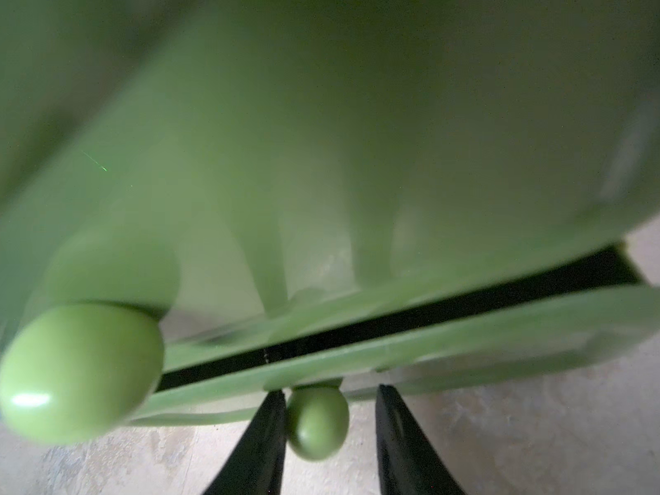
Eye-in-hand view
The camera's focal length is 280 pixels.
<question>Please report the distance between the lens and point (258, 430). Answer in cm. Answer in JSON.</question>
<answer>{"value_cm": 7.4}</answer>
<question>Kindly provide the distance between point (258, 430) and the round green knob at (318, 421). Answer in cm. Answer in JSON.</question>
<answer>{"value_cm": 2.0}</answer>
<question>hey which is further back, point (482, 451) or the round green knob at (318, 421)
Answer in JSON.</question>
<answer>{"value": "point (482, 451)"}</answer>
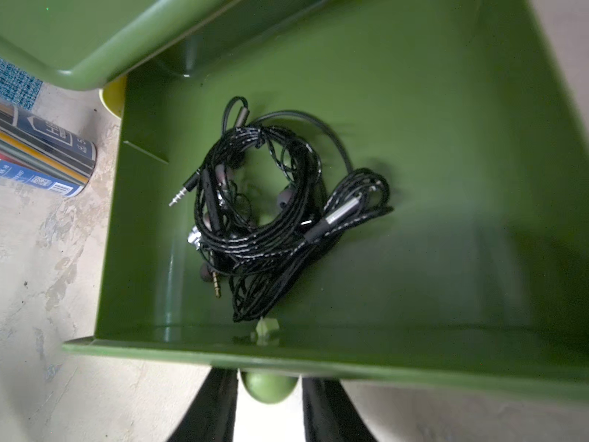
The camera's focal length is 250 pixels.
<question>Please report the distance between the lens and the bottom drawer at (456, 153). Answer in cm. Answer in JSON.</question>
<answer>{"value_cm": 10.5}</answer>
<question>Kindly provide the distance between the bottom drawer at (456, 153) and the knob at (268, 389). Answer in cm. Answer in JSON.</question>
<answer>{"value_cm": 11.0}</answer>
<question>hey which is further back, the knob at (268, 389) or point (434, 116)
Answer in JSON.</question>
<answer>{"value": "point (434, 116)"}</answer>
